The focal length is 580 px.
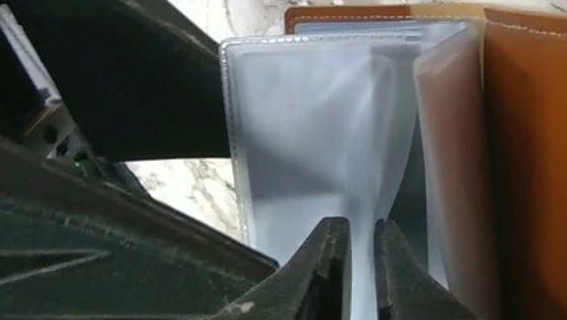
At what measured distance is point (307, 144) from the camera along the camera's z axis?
14.8 centimetres

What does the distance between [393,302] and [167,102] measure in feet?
0.321

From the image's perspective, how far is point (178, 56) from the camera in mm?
153

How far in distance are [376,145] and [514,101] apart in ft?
0.118

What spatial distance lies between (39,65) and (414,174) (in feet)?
0.383

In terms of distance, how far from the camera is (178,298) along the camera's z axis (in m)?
0.123

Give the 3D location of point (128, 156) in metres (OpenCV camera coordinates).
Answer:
(-0.045, -0.001, 0.183)

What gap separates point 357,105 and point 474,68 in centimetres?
2.9

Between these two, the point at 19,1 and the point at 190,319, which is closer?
the point at 190,319

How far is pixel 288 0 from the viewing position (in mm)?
214

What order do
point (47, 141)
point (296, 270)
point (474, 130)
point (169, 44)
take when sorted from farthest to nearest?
point (47, 141)
point (169, 44)
point (474, 130)
point (296, 270)

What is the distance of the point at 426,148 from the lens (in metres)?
0.123

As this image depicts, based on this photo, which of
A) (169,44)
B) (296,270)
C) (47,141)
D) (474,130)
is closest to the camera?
(296,270)

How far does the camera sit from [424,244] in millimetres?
137

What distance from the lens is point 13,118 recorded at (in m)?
0.173

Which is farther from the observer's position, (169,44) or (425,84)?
(169,44)

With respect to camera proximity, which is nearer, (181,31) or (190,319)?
(190,319)

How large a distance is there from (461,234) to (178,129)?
0.086 metres

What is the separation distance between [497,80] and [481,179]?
0.024 m

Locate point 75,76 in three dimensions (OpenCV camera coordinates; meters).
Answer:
(-0.055, -0.023, 0.167)

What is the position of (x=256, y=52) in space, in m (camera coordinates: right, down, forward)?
(-0.006, -0.027, 0.146)

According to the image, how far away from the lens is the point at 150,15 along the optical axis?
15.0 cm

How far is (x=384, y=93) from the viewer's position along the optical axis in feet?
0.443
